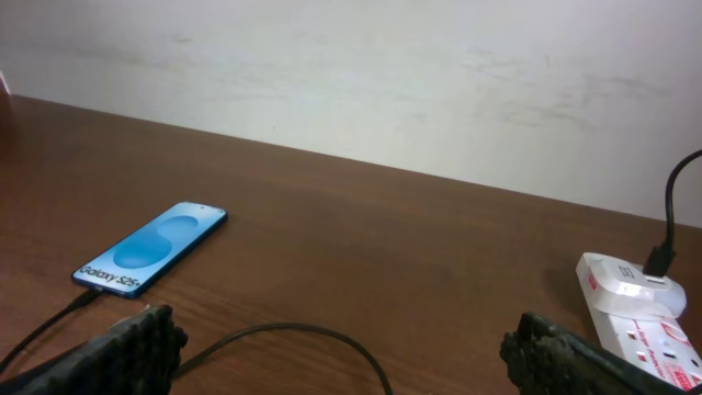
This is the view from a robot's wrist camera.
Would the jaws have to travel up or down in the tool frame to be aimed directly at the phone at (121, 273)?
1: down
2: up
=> 1
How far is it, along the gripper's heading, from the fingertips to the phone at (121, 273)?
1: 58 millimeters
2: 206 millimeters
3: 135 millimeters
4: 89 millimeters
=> 2
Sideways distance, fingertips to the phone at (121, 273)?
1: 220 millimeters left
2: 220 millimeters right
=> 1
